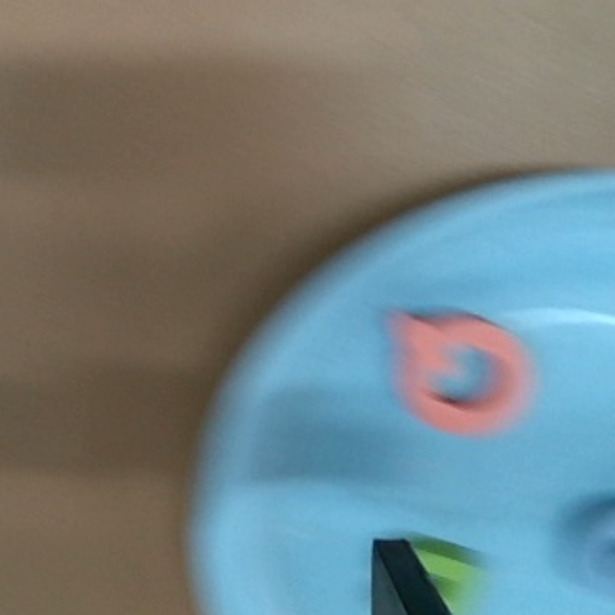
You point straight at the blue plate at pixel (x=543, y=379) after moving 10.3 cm to the right and 3.0 cm up.
The picture puts the blue plate at pixel (x=543, y=379) at a depth of 19.8 cm.
